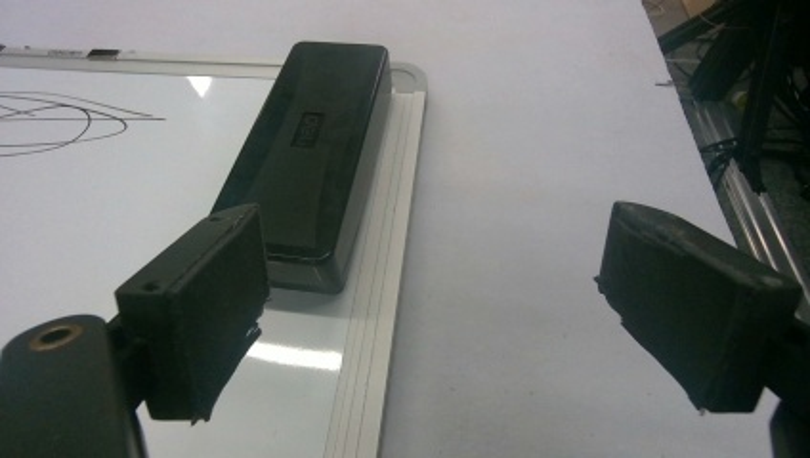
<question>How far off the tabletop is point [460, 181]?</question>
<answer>0 inches</answer>
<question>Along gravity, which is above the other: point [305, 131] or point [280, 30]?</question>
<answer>Point [305, 131]</answer>
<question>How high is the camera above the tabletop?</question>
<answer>6 inches</answer>
